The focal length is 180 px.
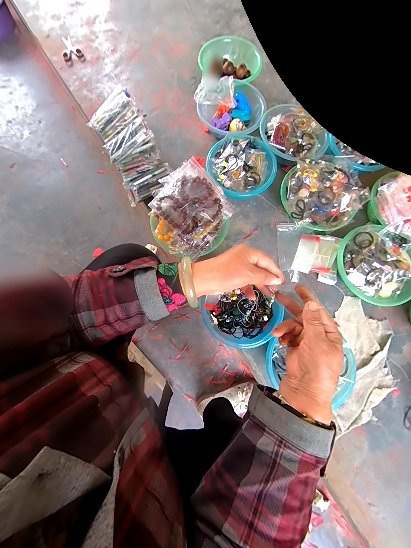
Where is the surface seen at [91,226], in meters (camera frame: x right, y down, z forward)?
(-0.525, -0.217, 0.845)

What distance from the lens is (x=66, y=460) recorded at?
0.124 meters

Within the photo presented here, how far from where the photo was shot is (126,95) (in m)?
0.600

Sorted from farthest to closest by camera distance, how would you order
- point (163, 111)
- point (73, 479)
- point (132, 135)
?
point (163, 111) > point (132, 135) > point (73, 479)

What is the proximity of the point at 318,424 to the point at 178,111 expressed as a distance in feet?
3.292

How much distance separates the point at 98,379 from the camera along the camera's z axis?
21.4 centimetres

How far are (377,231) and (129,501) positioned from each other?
2.569ft

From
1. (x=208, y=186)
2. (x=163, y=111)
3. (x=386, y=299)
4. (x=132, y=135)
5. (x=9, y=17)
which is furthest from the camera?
(x=9, y=17)

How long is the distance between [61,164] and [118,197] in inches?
12.81

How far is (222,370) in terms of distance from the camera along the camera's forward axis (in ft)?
2.350

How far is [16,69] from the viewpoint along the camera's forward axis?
973mm

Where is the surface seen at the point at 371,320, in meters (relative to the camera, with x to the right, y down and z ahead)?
(0.521, 0.145, 0.576)

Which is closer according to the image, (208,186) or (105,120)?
(208,186)

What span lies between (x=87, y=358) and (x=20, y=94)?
1.494 m

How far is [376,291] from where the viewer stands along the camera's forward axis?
533 millimetres

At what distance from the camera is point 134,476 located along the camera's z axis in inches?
7.31

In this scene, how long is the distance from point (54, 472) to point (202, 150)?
82.6 cm

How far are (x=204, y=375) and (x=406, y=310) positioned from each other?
0.712 m

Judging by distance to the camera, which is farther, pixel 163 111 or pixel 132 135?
pixel 163 111

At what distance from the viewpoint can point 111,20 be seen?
815 mm

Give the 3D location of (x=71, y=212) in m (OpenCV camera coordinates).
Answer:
(-0.627, -0.289, 0.860)

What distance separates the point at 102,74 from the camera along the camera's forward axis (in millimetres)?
761

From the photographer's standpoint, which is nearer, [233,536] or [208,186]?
[233,536]
